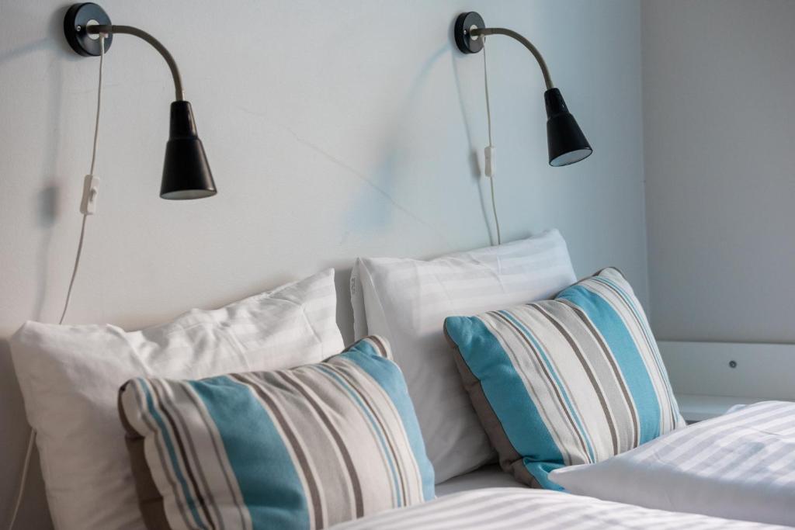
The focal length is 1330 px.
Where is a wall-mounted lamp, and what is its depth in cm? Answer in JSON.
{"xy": [555, 103], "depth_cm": 266.4}
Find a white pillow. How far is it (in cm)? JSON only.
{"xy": [423, 316], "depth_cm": 250.5}
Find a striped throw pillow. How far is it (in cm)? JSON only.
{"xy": [566, 378], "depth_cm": 241.6}
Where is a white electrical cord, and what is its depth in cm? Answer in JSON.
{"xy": [491, 141], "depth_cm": 289.8}
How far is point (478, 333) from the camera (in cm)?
242.5
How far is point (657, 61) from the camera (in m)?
3.485
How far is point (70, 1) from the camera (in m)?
2.131
